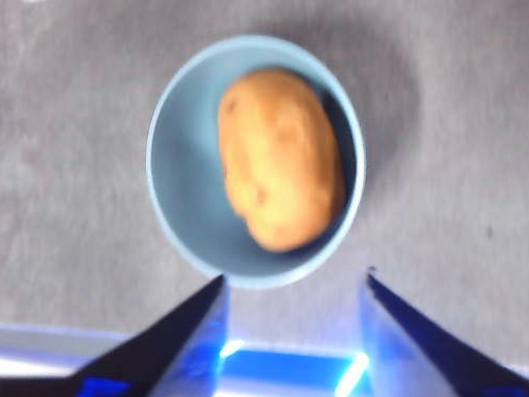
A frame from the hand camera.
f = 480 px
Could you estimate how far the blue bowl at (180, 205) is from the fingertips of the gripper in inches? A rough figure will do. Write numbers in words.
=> Six inches.
